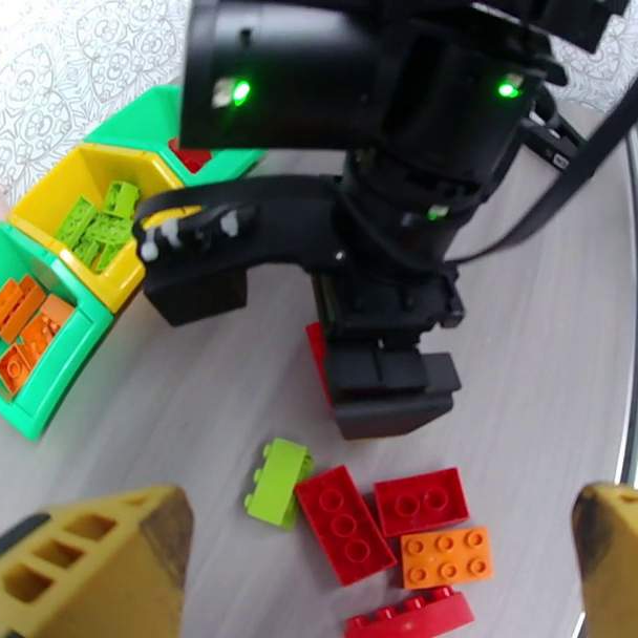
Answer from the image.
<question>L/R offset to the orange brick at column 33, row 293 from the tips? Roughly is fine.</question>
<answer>left: 316 mm</answer>
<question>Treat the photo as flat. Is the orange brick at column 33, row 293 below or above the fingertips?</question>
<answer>above</answer>
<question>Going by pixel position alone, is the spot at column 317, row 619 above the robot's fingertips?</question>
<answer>nope</answer>
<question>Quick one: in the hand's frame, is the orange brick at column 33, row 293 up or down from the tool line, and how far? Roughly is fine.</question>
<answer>down: 48 mm</answer>
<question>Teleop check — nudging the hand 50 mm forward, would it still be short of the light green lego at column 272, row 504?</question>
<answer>yep</answer>
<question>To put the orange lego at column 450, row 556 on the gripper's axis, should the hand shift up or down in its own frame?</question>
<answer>down</answer>
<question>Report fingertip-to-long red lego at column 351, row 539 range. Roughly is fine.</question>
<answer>143 mm</answer>
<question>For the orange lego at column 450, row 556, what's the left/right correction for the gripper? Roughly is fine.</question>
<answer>right: 40 mm</answer>
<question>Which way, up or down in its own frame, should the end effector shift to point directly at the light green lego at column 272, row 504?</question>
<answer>down</answer>
